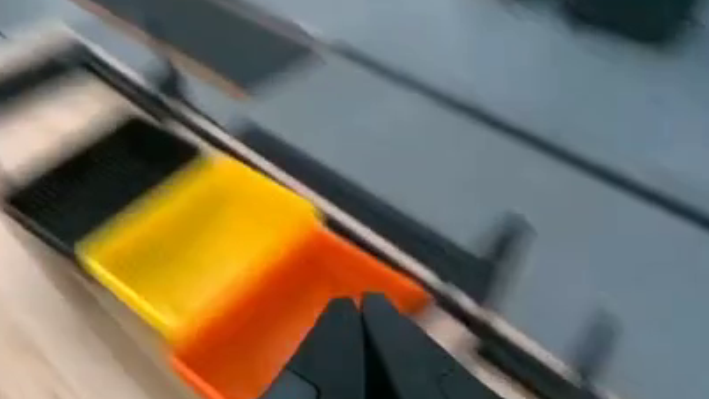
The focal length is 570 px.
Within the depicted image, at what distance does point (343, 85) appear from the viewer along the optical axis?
7.869 ft

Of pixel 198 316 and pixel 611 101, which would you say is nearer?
pixel 198 316

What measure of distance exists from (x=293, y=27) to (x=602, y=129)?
1.436m

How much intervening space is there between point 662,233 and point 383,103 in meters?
1.069

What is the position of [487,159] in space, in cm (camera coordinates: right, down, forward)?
(46.0, -13.7, 207.6)

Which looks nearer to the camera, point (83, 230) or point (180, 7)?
point (83, 230)

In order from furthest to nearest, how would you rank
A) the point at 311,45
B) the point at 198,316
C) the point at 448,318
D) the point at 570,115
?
the point at 311,45, the point at 570,115, the point at 448,318, the point at 198,316

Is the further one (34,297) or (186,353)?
(34,297)

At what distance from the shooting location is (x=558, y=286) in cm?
167.4

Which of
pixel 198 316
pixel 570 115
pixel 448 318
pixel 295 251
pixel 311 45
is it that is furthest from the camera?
pixel 311 45

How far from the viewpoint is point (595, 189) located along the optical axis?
1977mm

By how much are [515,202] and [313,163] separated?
1014 mm

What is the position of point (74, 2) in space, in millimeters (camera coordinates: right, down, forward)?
(-1490, -1050, 2935)

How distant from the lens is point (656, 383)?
1.460m

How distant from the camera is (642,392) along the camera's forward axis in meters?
1.441

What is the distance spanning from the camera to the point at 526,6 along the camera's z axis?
2.952 meters

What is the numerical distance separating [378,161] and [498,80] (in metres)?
0.738

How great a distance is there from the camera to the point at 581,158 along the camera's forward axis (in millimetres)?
2100

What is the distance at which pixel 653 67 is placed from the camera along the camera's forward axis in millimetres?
2553

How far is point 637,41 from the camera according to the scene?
8.783 feet

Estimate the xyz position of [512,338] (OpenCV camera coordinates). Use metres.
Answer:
(0.132, 0.118, 0.496)

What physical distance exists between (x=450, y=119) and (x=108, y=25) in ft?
5.751

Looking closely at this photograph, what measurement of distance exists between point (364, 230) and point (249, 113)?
69.39 inches
